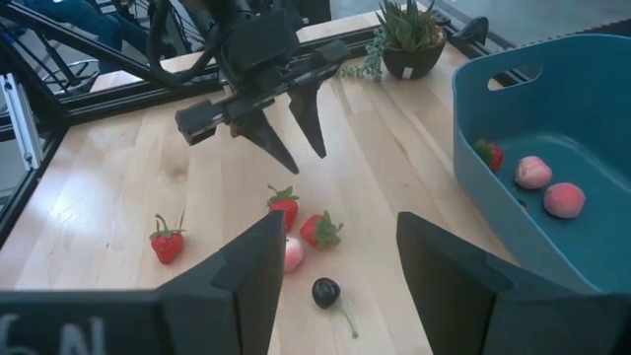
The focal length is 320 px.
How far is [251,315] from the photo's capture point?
0.215ft

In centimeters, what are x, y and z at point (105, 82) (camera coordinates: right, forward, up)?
(-43.6, 65.6, 19.1)

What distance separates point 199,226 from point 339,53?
0.250 metres

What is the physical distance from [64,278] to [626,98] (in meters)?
0.619

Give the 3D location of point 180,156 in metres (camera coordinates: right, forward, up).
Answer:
(-0.199, 0.471, 0.027)

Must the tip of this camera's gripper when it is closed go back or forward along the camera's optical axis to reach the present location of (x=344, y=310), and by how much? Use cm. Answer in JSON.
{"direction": "forward", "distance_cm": 17.8}

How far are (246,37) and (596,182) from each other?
14.97 inches

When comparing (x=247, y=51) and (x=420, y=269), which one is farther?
(x=247, y=51)

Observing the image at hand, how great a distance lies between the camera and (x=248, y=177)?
418 millimetres

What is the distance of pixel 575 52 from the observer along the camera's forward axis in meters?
0.329

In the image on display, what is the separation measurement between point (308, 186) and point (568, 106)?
31.3 cm

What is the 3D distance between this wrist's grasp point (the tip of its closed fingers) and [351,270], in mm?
217

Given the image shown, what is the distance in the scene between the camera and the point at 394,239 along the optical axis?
0.328 m

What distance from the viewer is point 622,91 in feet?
1.032

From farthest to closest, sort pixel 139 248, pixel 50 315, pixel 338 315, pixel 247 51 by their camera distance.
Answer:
pixel 139 248 > pixel 338 315 > pixel 247 51 > pixel 50 315

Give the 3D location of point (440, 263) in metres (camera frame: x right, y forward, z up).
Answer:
(0.031, 0.079, -0.022)

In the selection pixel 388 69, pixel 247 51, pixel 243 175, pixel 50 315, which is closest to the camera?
pixel 50 315

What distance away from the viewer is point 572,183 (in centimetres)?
33.8

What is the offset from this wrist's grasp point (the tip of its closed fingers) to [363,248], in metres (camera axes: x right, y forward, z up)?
(0.039, 0.217, -0.057)

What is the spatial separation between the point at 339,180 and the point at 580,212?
0.817ft

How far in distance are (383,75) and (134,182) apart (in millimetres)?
421

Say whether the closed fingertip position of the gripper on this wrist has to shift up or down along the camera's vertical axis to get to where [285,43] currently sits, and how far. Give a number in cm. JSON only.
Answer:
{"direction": "up", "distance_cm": 12.6}

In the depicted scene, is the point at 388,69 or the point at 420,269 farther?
the point at 388,69

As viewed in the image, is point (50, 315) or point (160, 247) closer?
point (50, 315)

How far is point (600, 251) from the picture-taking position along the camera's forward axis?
0.286m

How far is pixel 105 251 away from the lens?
369mm

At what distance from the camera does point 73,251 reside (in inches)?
14.76
